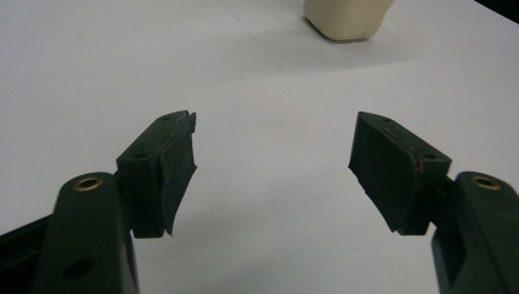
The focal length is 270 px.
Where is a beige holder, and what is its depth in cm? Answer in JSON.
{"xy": [347, 20], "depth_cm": 29.5}
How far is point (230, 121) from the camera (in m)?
0.208
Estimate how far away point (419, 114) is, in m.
0.258
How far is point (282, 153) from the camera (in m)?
0.196
